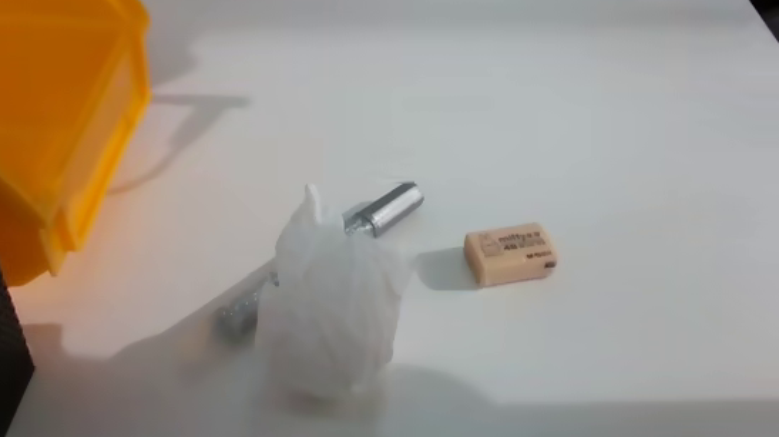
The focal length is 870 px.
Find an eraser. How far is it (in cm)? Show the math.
Position in the image: (502, 255)
Opposite edges: (467, 261), (553, 248)
Span in the image = √((553 − 467)² + (261 − 248)²) = 87 px
Actual span ≈ 3.4 cm
Depth = focal length × actual span / span in the image = 870 × 3.4 / 87 = 34.0 cm
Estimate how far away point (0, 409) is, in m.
0.294
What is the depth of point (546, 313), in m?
0.341
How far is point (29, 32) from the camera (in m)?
0.382
